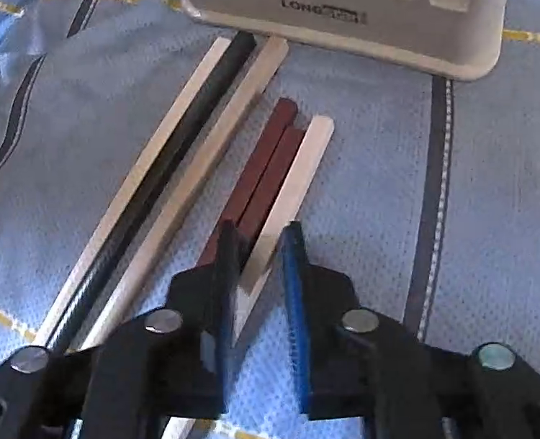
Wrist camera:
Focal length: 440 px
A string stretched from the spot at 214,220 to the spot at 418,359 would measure 8.5 cm.
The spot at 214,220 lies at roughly 14.1 cm from the camera.
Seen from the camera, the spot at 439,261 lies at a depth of 12.3 cm.
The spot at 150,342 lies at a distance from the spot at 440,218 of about 9.0 cm.
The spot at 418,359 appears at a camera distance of 7.1 cm.
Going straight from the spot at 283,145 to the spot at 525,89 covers 8.9 cm.
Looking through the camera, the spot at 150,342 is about 7.9 cm away.
